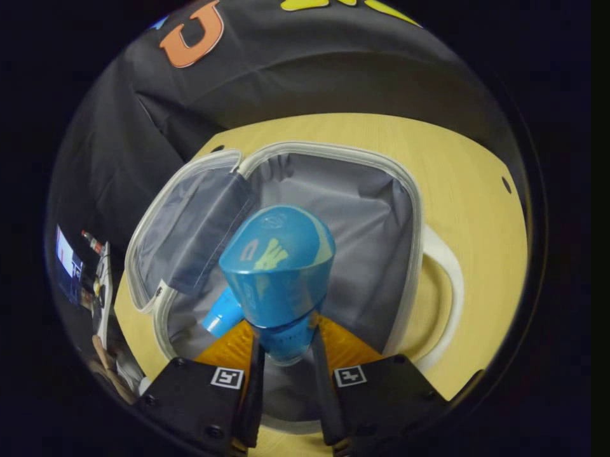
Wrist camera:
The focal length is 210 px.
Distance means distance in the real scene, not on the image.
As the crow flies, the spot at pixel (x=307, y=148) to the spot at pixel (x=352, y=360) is 0.248m.
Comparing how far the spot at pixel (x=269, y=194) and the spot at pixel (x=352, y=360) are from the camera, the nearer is the spot at pixel (x=352, y=360).
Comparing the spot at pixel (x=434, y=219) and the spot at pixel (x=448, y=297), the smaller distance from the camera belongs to the spot at pixel (x=448, y=297).
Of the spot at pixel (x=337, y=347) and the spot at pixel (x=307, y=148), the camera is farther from the spot at pixel (x=307, y=148).
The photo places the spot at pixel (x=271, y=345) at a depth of 0.089m.
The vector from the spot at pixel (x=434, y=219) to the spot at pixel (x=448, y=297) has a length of 0.113m.
